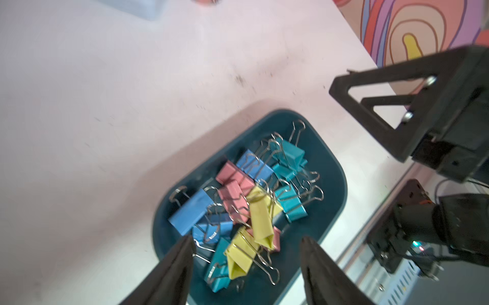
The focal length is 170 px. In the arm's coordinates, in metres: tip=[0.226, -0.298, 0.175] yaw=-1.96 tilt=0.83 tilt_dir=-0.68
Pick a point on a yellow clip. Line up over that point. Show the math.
Yellow clip: pixel (243, 244)
Going straight down, the gripper lands at: (213, 225)
Offset right in the picture: about 0.040 m
Offset up in the picture: about -0.023 m
Picture right, in the arm's axes = (cos(yaw), sin(yaw)) = (cos(-1.96), sin(-1.96)) = (-0.379, -0.925)
Picture up, in the arm's axes = (-sin(yaw), cos(yaw)) = (0.925, -0.379)
Move = offset right * picture right + offset up * picture up = 0.040 * (-0.379, -0.925) + (-0.023) * (0.925, -0.379) = (-0.036, -0.028) m
Goal = tip + move = (0.226, -0.298) + (-0.036, -0.028) = (0.190, -0.326) m
Distance to move = sqrt((-0.036)^2 + (-0.028)^2) = 0.046 m
Already lined up (within 0.02 m)? 0.046 >= 0.02, so no
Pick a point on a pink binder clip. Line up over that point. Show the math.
Pink binder clip: pixel (230, 173)
Going straight down, the gripper lands at: (213, 225)
Offset right in the picture: about 0.020 m
Offset up in the picture: about 0.067 m
Picture right, in the arm's axes = (cos(yaw), sin(yaw)) = (cos(-1.96), sin(-1.96)) = (-0.379, -0.925)
Picture up, in the arm's axes = (-sin(yaw), cos(yaw)) = (0.925, -0.379)
Move = offset right * picture right + offset up * picture up = 0.020 * (-0.379, -0.925) + 0.067 * (0.925, -0.379) = (0.054, -0.044) m
Goal = tip + move = (0.226, -0.298) + (0.054, -0.044) = (0.280, -0.342) m
Distance to move = sqrt(0.054^2 + (-0.044)^2) = 0.070 m
Already lined up (within 0.02 m)? 0.070 >= 0.02, so no
